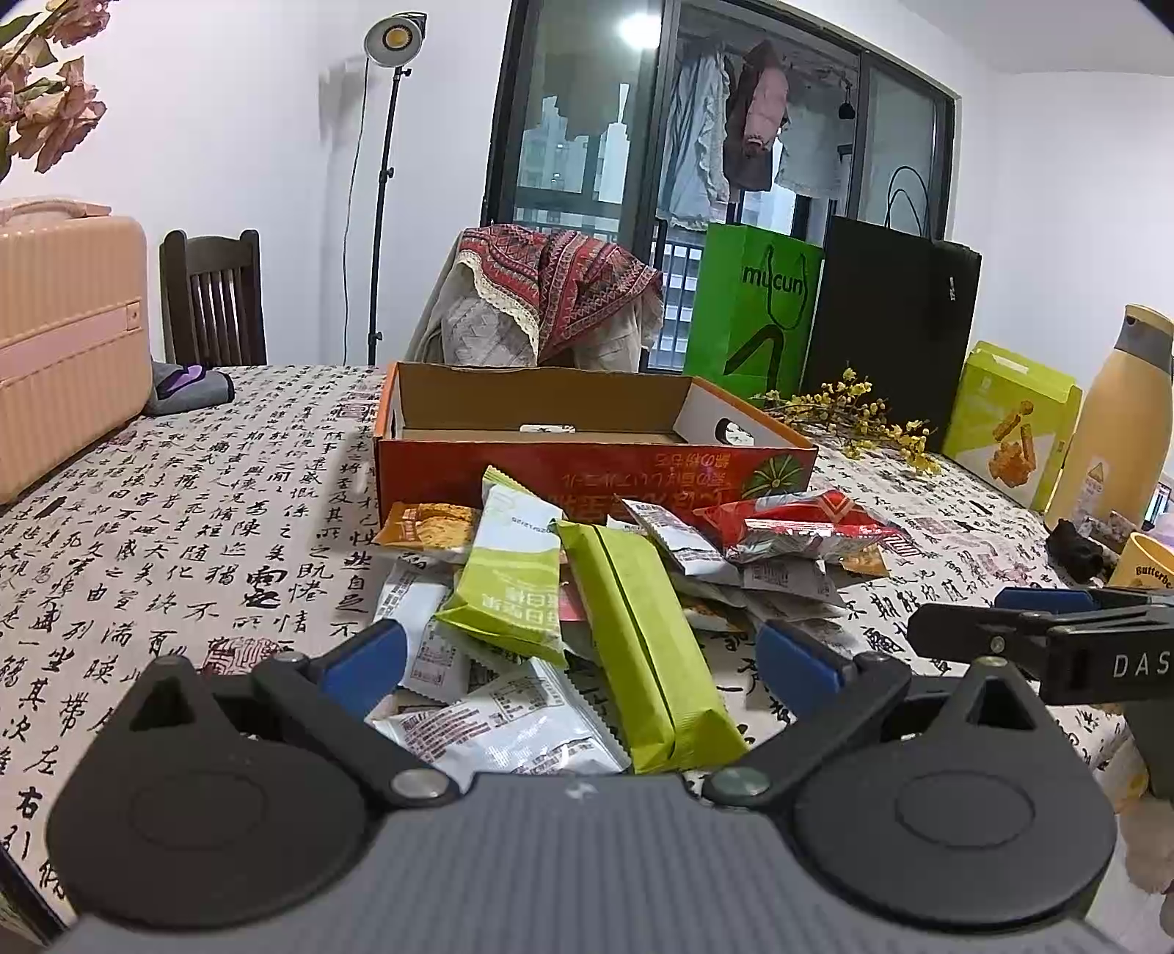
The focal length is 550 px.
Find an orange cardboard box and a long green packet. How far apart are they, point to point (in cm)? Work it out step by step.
Orange cardboard box: pixel (646, 419), depth ~ 60.9 cm
Long green packet: pixel (674, 720), depth ~ 19.9 cm
Offset across the image ~ 17.2 cm
Depth offset = 60.9 - 19.9 = 41.0 cm
Straight-line distance = sqrt(offset across the image**2 + depth offset**2) = sqrt(17.2**2 + 41.0**2) = 44.5 cm
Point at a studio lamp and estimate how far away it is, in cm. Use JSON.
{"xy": [393, 44], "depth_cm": 122.8}
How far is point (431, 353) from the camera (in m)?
1.312
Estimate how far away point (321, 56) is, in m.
1.186
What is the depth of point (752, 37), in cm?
219.7
